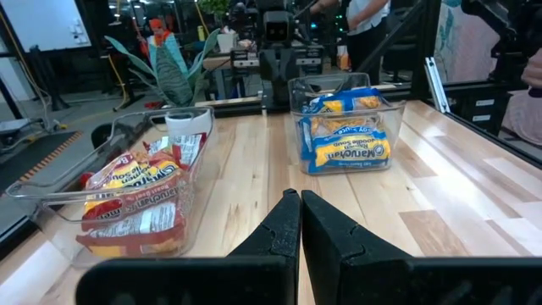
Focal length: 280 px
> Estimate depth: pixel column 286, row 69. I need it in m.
0.53
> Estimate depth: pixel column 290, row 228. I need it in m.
0.07
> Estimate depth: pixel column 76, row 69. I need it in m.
4.63
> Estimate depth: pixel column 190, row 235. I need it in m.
0.35
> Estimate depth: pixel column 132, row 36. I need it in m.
3.58
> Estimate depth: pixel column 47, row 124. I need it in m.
3.48
